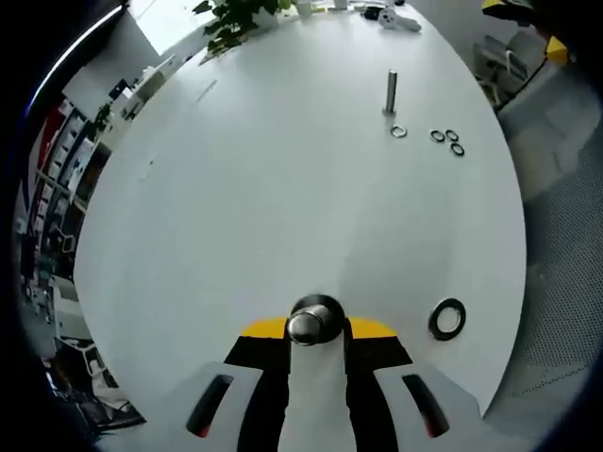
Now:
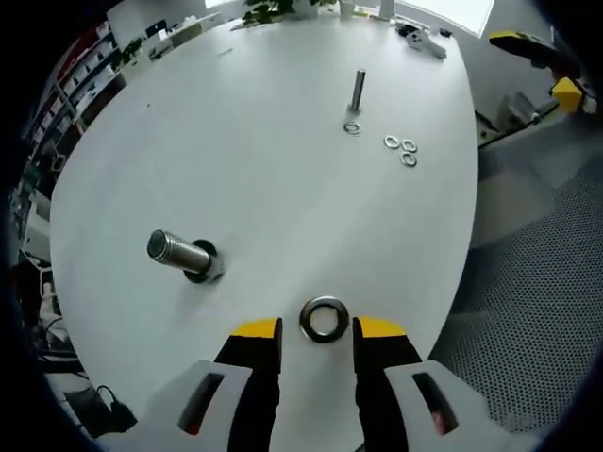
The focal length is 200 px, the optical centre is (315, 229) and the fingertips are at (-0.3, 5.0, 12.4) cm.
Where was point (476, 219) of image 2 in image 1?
[519, 185]
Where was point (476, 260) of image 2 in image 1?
[530, 221]
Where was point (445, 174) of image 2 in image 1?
[487, 152]
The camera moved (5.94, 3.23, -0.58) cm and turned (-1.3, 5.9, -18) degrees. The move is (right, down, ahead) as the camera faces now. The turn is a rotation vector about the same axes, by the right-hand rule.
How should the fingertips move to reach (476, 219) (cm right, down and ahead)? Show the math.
Match in image 1: (519, 185)
Lens distortion: too large to triangulate
Depth ≈ 16.9 cm
Right of the camera ≈ 17.9 cm
Down from the camera ≈ -1.2 cm
Offset = (right, down, depth) - fingertips = (17.9, -1.2, 16.9) - (-0.3, 5.0, 12.4) = (18.2, -6.2, 4.5) cm
Is that point where the fingertips would close? no
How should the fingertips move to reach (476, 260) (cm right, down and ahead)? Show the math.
Match in image 1: (530, 221)
Lens distortion: too large to triangulate
Depth ≈ 15.7 cm
Right of the camera ≈ 16.8 cm
Down from the camera ≈ 3.3 cm
Offset = (right, down, depth) - fingertips = (16.8, 3.3, 15.7) - (-0.3, 5.0, 12.4) = (17.1, -1.7, 3.3) cm
Is that point where the fingertips would close? no
